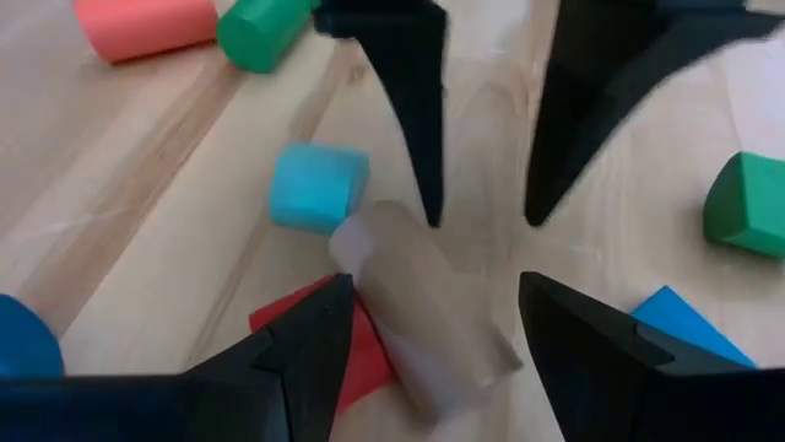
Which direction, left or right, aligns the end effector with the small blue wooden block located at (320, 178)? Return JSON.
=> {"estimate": "left"}
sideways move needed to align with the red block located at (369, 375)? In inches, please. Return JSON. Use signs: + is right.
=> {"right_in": -0.7}
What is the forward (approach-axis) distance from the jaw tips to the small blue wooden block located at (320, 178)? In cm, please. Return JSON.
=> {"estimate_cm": 4.5}
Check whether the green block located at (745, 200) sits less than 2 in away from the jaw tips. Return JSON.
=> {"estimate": false}
